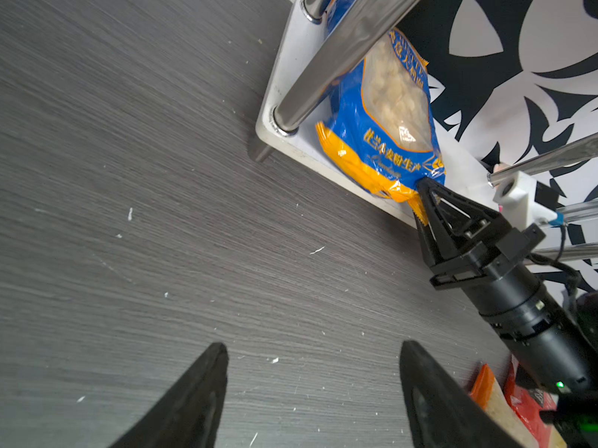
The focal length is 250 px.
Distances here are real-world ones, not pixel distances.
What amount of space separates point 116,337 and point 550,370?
0.345 meters

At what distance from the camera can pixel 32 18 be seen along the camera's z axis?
20.2 cm

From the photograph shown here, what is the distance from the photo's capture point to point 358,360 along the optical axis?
0.985ft

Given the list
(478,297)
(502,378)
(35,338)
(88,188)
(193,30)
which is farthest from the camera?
(502,378)

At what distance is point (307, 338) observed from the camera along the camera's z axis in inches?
10.66

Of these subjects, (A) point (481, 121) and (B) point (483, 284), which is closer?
(B) point (483, 284)

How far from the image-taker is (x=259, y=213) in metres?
0.271

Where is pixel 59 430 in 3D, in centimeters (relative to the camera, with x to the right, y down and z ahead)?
(-14.7, 11.9, 16.8)

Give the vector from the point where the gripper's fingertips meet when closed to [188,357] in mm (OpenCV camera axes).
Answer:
(-93, 53, 116)

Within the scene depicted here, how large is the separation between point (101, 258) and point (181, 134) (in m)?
0.121

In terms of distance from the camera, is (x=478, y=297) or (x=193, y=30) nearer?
(x=478, y=297)

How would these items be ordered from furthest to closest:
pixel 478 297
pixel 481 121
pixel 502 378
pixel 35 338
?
pixel 481 121 → pixel 502 378 → pixel 478 297 → pixel 35 338

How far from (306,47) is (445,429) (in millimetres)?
312

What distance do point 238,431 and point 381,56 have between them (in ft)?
1.181

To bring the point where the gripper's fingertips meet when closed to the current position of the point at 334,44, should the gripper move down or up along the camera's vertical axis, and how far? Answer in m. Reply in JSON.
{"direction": "up", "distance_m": 0.155}

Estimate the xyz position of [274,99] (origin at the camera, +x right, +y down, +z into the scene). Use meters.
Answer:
(-0.022, -0.109, 0.232)

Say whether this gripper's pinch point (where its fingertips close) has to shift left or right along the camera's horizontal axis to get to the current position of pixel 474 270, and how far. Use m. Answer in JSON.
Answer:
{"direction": "right", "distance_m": 0.145}

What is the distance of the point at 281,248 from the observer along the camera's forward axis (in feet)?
0.909

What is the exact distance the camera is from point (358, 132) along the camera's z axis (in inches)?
8.61

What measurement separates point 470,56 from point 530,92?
0.144m

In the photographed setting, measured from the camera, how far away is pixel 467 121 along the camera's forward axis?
0.515 metres

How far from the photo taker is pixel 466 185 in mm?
425

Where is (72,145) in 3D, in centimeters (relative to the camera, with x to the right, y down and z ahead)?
(-17.3, -5.7, 20.0)

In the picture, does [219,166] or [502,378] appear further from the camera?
[502,378]

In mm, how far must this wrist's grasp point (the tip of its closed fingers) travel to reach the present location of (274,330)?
168

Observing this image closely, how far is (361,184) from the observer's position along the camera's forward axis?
25.7 cm

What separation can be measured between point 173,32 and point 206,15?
5.3 cm
